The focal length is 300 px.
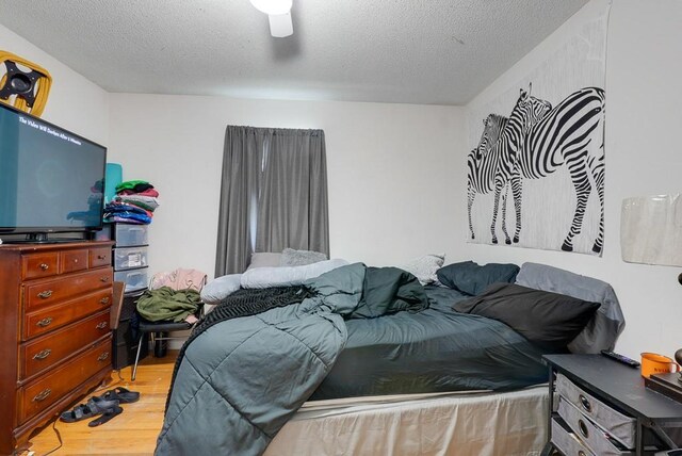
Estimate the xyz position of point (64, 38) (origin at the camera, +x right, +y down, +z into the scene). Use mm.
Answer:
(-1985, -1358, 2154)

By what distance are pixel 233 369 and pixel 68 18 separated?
245cm

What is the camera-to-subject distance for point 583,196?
5.86 feet

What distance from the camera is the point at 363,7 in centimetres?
181

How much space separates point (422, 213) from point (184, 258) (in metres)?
2.54

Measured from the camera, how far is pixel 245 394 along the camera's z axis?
129cm

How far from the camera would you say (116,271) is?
260cm

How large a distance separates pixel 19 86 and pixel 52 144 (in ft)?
1.36

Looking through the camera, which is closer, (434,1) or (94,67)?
(434,1)

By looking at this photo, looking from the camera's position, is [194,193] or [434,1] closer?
[434,1]

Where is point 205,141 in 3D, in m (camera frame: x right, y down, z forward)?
(-1.40, -0.90, 3.09)

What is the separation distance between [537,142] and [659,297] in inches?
48.2

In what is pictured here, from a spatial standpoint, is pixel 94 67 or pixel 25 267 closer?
pixel 25 267

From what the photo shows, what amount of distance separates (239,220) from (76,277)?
1349mm

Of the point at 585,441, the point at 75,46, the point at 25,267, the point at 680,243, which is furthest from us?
the point at 75,46

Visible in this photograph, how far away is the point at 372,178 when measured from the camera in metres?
3.25

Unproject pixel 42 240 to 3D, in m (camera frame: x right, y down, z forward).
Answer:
(-1.88, 0.08, 1.88)

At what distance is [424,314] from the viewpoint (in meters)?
1.79

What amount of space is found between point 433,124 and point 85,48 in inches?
124

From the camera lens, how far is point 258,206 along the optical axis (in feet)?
10.1

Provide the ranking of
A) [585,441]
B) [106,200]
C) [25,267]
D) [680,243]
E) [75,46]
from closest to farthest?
[680,243] → [585,441] → [25,267] → [75,46] → [106,200]

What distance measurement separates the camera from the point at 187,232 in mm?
3066

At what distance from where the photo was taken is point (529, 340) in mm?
1501
